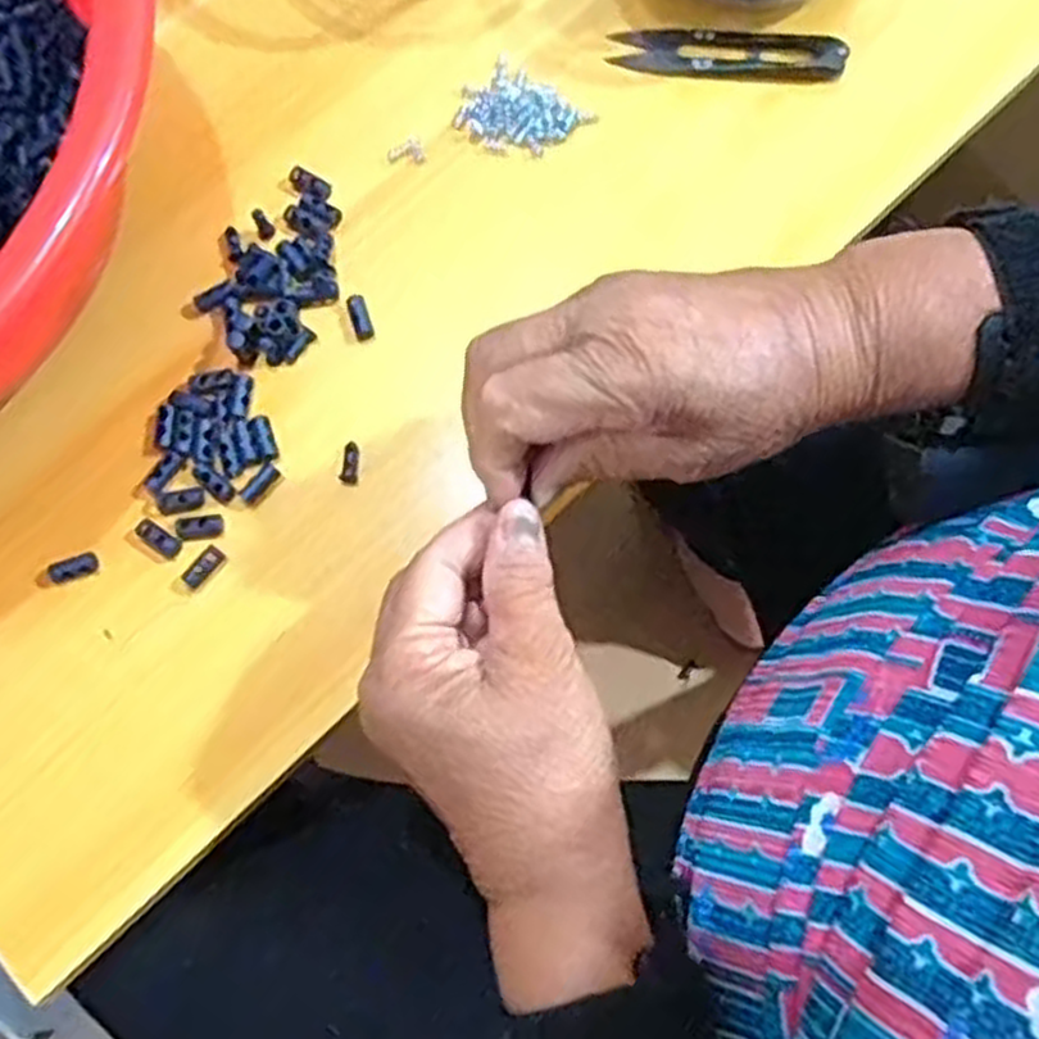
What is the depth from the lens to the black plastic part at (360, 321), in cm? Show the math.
Edges: (352, 295), (366, 341)
True size across the view ≈ 2.1 cm
Size in the image = sqrt((366 - 352)^2 + (341 - 295)^2) = 48 px
Focal length ≈ 980 px
Depth = focal length * true size / size in the image = 980 * 2.1 / 48 = 42.9 cm
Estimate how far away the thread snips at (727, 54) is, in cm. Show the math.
Edges: (609, 40), (849, 51)
True size across the view ≈ 10.8 cm
Size in the image = sqrt((849 - 609)^2 + (51 - 40)^2) = 240 px
Depth = focal length * true size / size in the image = 980 * 10.8 / 240 = 44.1 cm
